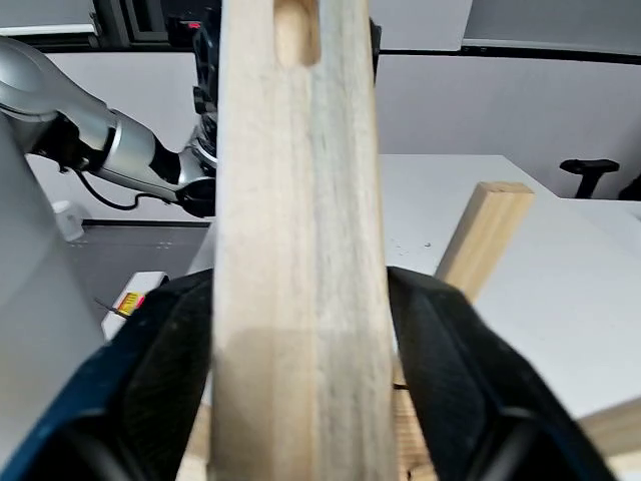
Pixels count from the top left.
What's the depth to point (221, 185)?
8.0 cm

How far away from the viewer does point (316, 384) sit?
7.0 cm

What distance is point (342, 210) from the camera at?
7.9 cm

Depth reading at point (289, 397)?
6.9 cm

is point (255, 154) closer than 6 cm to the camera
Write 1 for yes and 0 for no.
0

